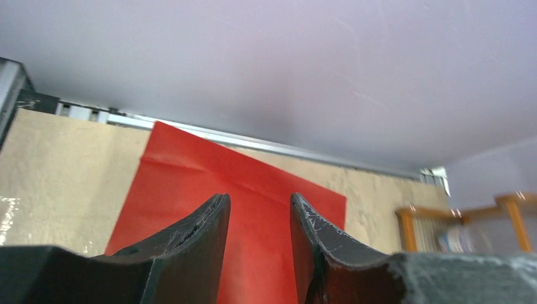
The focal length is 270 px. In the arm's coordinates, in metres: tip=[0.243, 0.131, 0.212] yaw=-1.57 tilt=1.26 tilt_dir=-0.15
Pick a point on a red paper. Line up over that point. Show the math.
Red paper: at (190, 169)
Where the gripper would land: (187, 233)
Offset right in the picture ~ -0.005 m
Offset up in the picture ~ 0.077 m
Picture right, in the arm's axes = (cos(yaw), sin(yaw)) = (cos(-1.57), sin(-1.57)) = (0.001, -1.000)
Picture up, in the arm's axes = (-sin(yaw), cos(yaw)) = (1.000, 0.001)
Move = offset right * picture right + offset up * picture up = -0.005 * (0.001, -1.000) + 0.077 * (1.000, 0.001) = (0.077, 0.005) m
Goal = tip + move = (0.243, 0.131) + (0.077, 0.005) = (0.320, 0.136) m
Distance to move = sqrt(0.077**2 + 0.005**2) = 0.077 m
Lined up before moving (within 0.02 m)? 0.077 >= 0.02, so no
